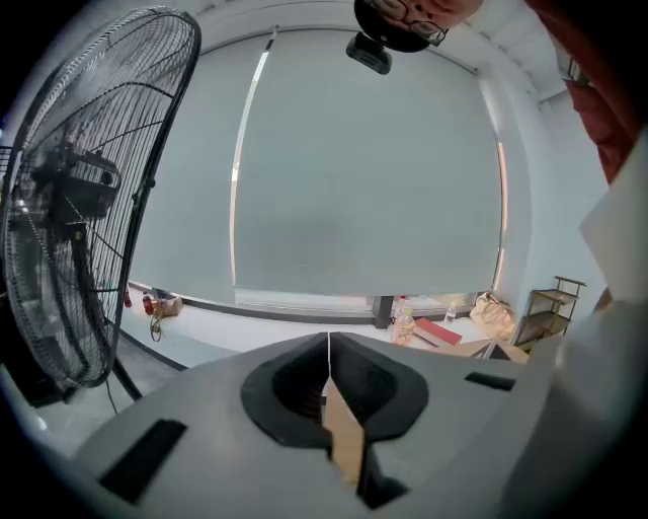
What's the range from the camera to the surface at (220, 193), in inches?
27in
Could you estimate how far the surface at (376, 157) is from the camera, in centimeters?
64cm
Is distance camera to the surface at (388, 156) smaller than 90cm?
Yep
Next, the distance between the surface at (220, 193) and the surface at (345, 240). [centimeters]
70cm
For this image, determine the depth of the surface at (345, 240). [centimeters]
72cm
